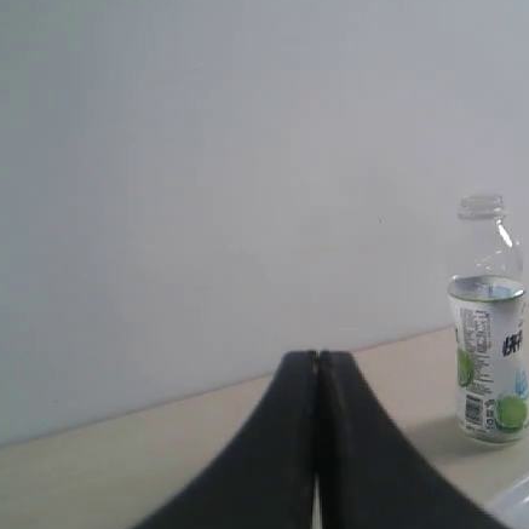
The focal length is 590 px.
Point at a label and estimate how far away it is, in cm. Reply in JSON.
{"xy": [493, 385], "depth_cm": 53.9}
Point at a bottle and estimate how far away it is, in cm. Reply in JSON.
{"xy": [487, 293], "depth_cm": 51.6}
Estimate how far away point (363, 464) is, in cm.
7.7
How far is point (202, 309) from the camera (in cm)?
69.7
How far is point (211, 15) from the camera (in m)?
0.64
